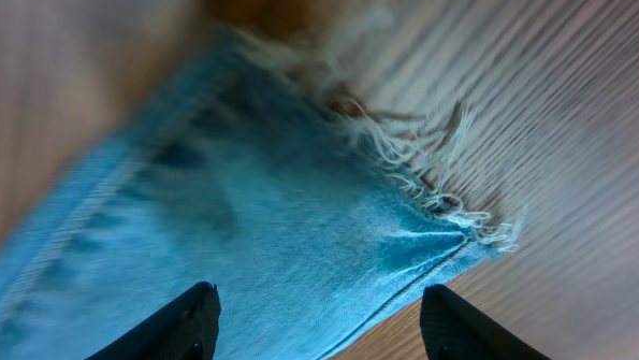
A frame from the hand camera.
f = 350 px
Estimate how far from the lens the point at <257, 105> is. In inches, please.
Somewhere near 4in.
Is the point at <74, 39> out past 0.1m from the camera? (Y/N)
N
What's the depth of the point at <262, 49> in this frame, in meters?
Looks like 0.08m.
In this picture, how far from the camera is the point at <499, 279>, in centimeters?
Its depth is about 16cm.
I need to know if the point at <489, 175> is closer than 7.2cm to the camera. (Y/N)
N
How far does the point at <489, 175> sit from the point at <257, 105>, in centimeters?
They're about 8cm apart.
